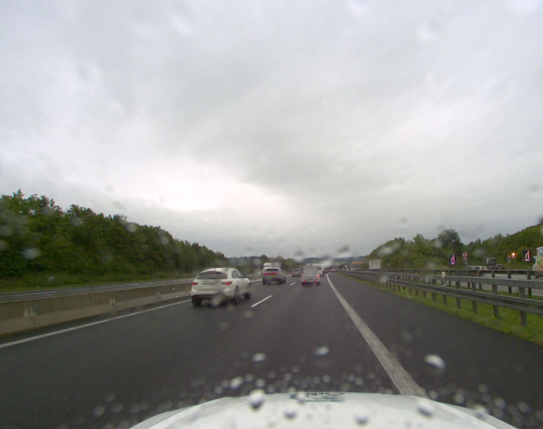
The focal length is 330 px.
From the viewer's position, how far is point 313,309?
11584 millimetres

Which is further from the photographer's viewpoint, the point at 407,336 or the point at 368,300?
the point at 368,300

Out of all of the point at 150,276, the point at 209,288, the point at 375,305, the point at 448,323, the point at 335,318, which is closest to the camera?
the point at 448,323

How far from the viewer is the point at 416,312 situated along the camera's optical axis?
1023 cm

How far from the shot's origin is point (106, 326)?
9.59 meters

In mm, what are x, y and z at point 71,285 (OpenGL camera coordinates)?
(-25442, -9360, -45829)

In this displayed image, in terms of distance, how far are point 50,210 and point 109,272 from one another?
43.9 feet

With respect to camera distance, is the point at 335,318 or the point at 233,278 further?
the point at 233,278

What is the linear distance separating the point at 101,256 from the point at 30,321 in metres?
56.7

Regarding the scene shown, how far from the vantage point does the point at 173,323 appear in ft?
32.7

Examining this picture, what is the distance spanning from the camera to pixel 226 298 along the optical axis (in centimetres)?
1363

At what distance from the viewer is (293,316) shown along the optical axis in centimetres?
1030

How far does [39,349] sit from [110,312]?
5707 mm

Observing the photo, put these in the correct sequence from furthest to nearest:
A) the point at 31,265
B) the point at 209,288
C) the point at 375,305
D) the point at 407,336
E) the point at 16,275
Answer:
the point at 31,265 → the point at 16,275 → the point at 209,288 → the point at 375,305 → the point at 407,336

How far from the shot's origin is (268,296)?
58.8 feet

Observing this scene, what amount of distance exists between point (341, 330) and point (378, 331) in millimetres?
874

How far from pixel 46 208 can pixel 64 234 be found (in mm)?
4537

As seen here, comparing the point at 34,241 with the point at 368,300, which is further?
the point at 34,241

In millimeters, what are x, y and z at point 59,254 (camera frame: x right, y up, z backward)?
(-28089, -5679, -48603)

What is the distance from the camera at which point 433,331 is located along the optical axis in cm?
700

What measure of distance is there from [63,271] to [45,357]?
49.1 meters

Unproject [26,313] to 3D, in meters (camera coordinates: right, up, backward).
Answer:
(-6.42, -2.66, -9.44)

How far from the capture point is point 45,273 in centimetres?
4489
